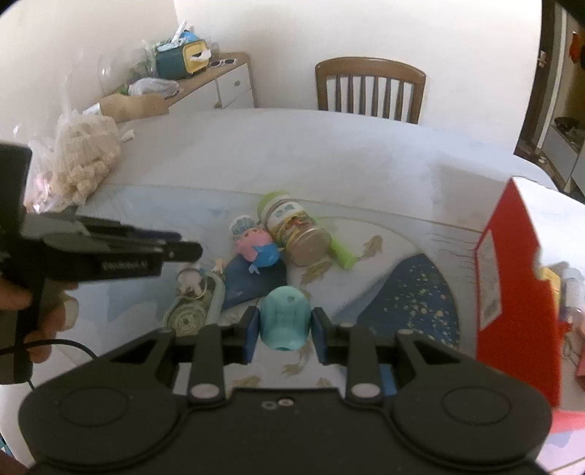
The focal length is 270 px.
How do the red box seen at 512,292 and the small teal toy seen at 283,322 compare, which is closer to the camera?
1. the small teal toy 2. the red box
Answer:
1. the small teal toy
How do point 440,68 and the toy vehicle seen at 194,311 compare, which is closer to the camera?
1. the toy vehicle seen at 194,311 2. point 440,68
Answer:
1. the toy vehicle seen at 194,311
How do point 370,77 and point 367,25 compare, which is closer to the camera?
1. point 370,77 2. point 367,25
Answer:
2. point 367,25
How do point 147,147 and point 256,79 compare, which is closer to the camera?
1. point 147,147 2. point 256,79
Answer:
1. point 147,147
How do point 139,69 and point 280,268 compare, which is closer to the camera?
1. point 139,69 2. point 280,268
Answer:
2. point 280,268
